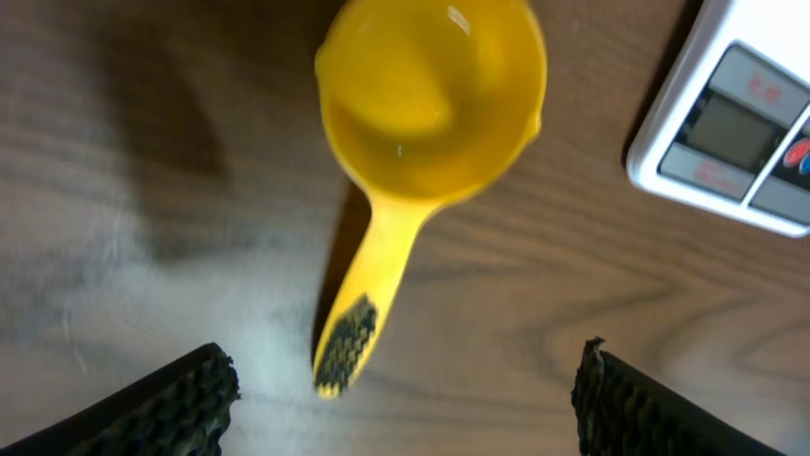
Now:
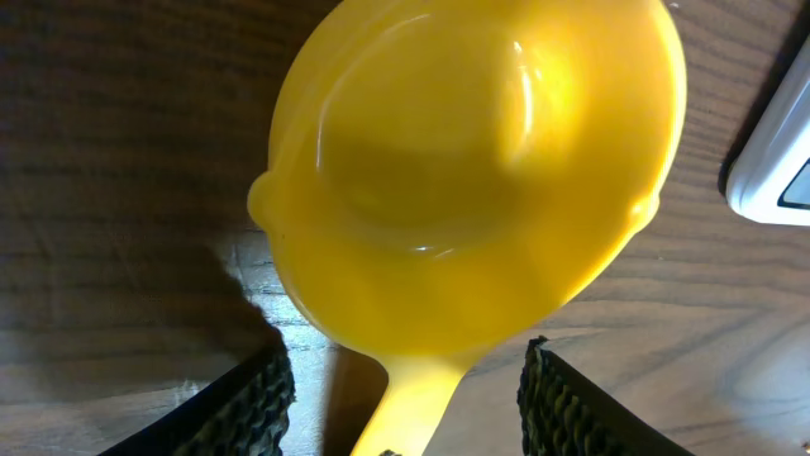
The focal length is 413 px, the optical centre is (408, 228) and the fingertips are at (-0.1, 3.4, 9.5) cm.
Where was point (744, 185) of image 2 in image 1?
[635, 159]
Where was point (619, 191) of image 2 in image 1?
[523, 109]
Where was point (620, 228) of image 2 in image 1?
[523, 131]
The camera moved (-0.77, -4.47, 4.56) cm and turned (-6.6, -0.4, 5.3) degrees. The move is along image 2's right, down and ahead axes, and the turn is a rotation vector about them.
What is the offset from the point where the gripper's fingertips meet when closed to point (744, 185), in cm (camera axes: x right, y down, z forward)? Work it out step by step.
In image 1: (635, 159)
Lens distortion: small
With the camera's turn undone = (635, 159) rotated by (6.6, 0.4, -5.3) degrees = (636, 87)
Disparity in x = 636 - 744 = -108 px
Pixels from centre = 636 - 408 = 228 px
Depth = (focal length * move right - pixels from centre * move ahead) / disparity = (413 * (-0.77) - 228 * 4.56) / (-108) = (-318.01 - 1039.68) / (-108) = -1357.69 / (-108) = 12.6 cm
Right of the camera = (x - centre x) * depth / focal length = (744 - 408) * 12.6 / 413 = 10.3 cm
Down from the camera = (y - centre y) * depth / focal length = (185 - 228) * 12.6 / 413 = -1.3 cm
Offset = (right, down, depth) - fingertips = (10.3, -1.3, 12.6) - (-0.1, 3.4, 9.5) = (10.4, -4.7, 3.1) cm
Between the fingers? no
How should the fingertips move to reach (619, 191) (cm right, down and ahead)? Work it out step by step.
In image 1: (523, 109)
Lens distortion: small
With the camera's turn undone = (523, 109) rotated by (6.6, 0.4, -5.3) degrees = (517, 44)
Disparity in y = 44 - 191 = -147 px
Pixels from centre = 44 - 228 = -184 px
Depth = (focal length * move down - pixels from centre * move ahead) / disparity = (413 * (-4.47) - (-184) * 4.56) / (-147) = (-1846.11 - (-839.04)) / (-147) = -1007.07 / (-147) = 6.9 cm
Right of the camera = (x - centre x) * depth / focal length = (619 - 408) * 6.9 / 413 = 3.5 cm
Down from the camera = (y - centre y) * depth / focal length = (191 - 228) * 6.9 / 413 = -0.6 cm
Offset = (right, down, depth) - fingertips = (3.5, -0.6, 6.9) - (-0.1, 3.4, 9.5) = (3.6, -4.0, -2.6) cm
Between the fingers? no
